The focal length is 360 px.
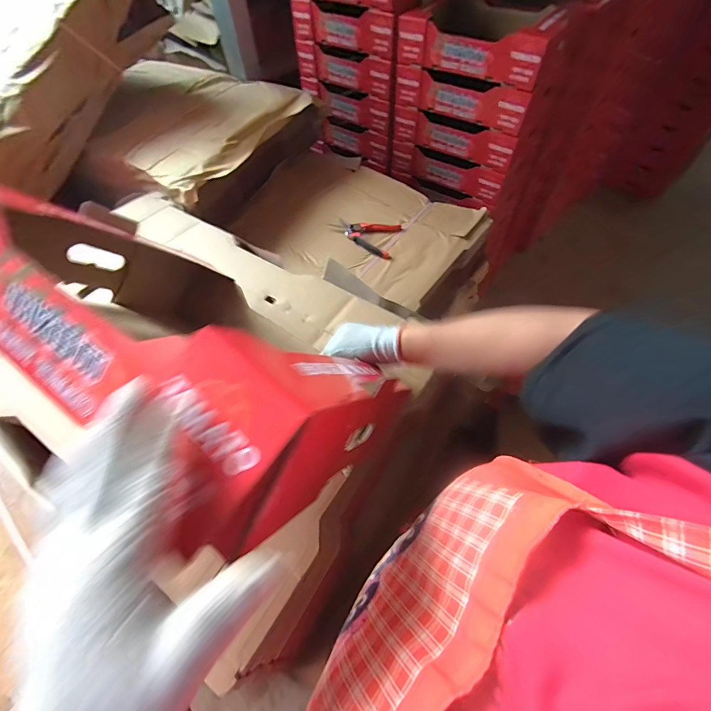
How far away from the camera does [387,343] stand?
0.419 m

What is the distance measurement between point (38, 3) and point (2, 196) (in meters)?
0.793

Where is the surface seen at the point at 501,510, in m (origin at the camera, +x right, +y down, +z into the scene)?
(0.083, 0.088, 0.202)

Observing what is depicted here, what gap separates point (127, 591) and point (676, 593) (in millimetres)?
222

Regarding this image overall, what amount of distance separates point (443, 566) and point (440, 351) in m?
0.242

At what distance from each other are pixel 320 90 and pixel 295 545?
1366mm

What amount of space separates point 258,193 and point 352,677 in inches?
38.88

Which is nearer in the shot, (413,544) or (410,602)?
(410,602)

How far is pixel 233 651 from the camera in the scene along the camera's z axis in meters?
0.359

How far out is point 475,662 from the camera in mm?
166

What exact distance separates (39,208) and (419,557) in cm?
45.0

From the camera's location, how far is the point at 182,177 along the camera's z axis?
2.505 feet

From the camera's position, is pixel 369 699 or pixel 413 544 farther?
pixel 413 544

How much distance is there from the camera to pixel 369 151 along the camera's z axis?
125.1 cm

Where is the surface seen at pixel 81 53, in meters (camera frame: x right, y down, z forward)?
(-0.584, -0.644, 0.757)

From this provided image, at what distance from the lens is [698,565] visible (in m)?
0.140

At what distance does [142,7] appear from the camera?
82.0 centimetres

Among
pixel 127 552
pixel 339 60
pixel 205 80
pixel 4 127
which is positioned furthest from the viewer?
pixel 339 60

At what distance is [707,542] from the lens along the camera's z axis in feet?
0.455

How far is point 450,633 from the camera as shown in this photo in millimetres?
186

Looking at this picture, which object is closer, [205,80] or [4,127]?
[4,127]

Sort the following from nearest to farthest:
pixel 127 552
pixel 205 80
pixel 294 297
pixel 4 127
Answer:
pixel 127 552, pixel 294 297, pixel 4 127, pixel 205 80

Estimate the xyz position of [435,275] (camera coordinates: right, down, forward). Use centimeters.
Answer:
(17.9, -17.9, 79.9)
